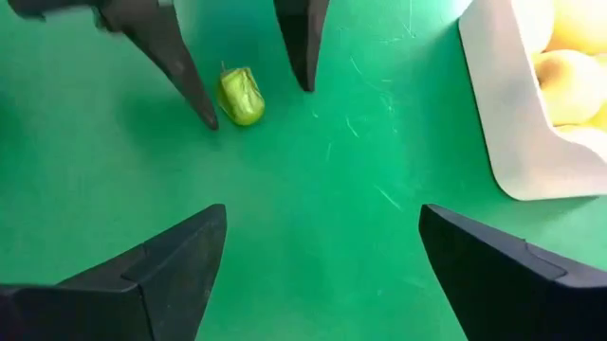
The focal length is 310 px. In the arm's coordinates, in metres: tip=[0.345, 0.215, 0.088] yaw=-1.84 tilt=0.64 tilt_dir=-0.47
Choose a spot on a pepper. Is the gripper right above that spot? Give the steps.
Pepper: at (241, 97)
Spot straight below the gripper: (298, 238)
Error right in the image ≈ -0.040 m
Error up in the image ≈ 0.084 m
Image right, in the arm's axes = (cos(yaw), sin(yaw)) = (cos(-1.84), sin(-1.84)) = (-0.266, -0.964)
Image up, in the arm's axes = (-sin(yaw), cos(yaw)) = (0.964, -0.266)
Move = error right × image right + error up × image up = -0.040 × (-0.266, -0.964) + 0.084 × (0.964, -0.266) = (0.092, 0.016) m
Goal = tip + move = (0.345, 0.215) + (0.092, 0.016) = (0.437, 0.231) m
Distance to move = √(0.092² + 0.016²) = 0.093 m
Lined up (within 0.02 m)? 0.093 ≥ 0.02, so no
